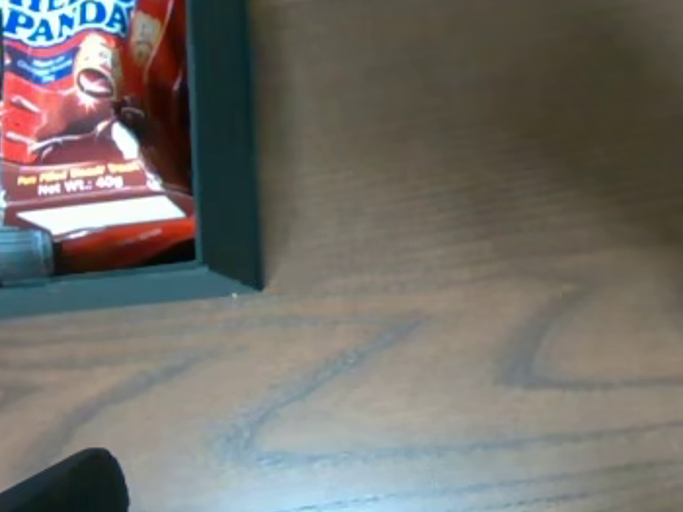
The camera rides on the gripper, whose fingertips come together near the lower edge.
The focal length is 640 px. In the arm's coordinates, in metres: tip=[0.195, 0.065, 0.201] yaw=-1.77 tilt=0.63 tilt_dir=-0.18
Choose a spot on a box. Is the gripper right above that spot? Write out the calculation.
Box: pixel (223, 272)
Where the gripper would land: (439, 429)
Error right in the image ≈ -0.087 m
Error up in the image ≈ 0.064 m
Image right, in the arm's axes = (cos(yaw), sin(yaw)) = (cos(-1.77), sin(-1.77)) = (-0.198, -0.980)
Image up, in the arm's axes = (-sin(yaw), cos(yaw)) = (0.980, -0.198)
Move = error right · image right + error up · image up = -0.087 · (-0.198, -0.980) + 0.064 · (0.980, -0.198) = (0.080, 0.073) m
New position = tip + move = (0.195, 0.065) + (0.080, 0.073) = (0.275, 0.138) m
Length of the move = √(0.080² + 0.073²) = 0.108 m
Lined up (within 0.02 m)? 0.108 ≥ 0.02, so no
